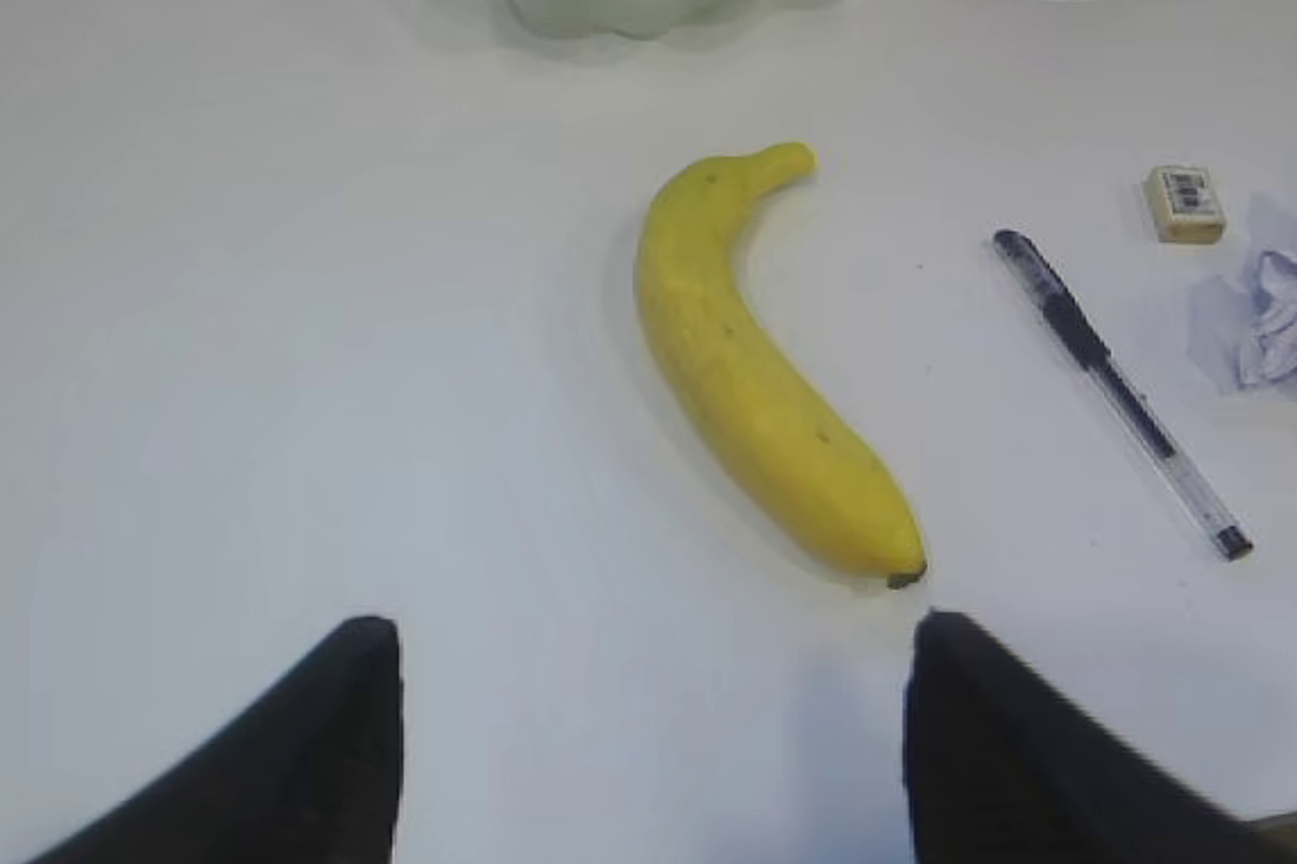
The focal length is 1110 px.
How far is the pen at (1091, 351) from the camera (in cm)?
41.2
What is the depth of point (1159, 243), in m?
0.448
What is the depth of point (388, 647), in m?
0.115
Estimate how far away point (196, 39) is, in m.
0.537
